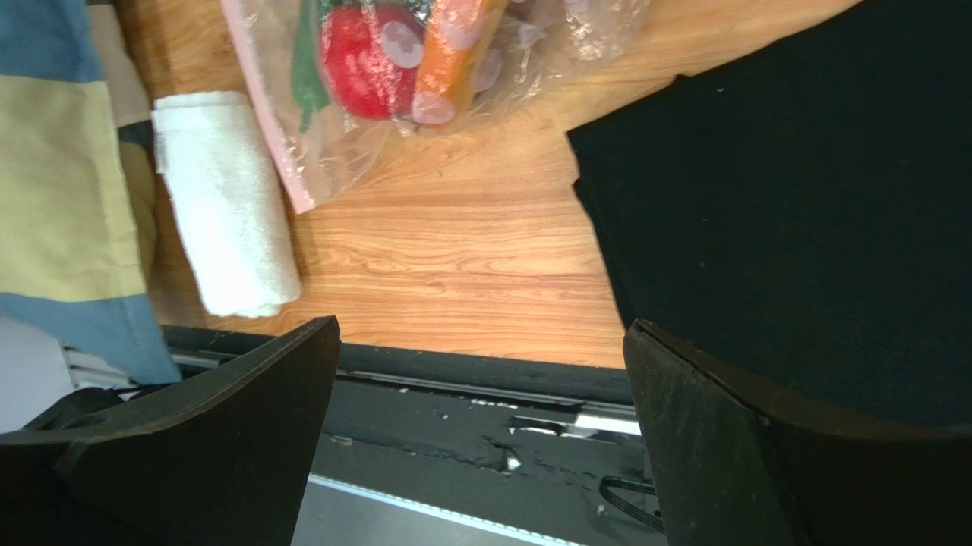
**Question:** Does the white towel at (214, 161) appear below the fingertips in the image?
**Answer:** No.

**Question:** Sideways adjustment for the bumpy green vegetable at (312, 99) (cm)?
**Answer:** Measured left/right from the fingertips, the bumpy green vegetable at (312, 99) sits 11.6 centimeters left.

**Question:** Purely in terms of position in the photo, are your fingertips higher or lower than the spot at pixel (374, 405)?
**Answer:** The fingertips are higher in the photo.

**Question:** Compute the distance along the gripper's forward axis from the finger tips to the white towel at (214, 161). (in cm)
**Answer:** To be level with the white towel at (214, 161), the gripper must still advance 23.3 centimeters.

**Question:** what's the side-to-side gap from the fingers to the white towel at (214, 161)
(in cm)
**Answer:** To line the gripper up with the white towel at (214, 161), it needs to move 21.2 centimeters left.

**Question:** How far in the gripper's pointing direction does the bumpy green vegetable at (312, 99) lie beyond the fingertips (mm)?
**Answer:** The bumpy green vegetable at (312, 99) lies ahead of the gripper tips, along the gripper axis, by 226 millimeters.

